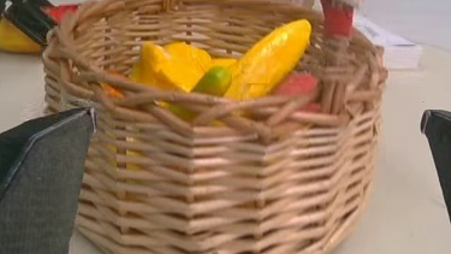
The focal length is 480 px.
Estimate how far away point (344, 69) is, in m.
0.201
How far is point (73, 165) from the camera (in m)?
0.088
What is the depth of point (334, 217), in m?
0.238
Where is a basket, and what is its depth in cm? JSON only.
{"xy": [236, 198], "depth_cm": 20.5}
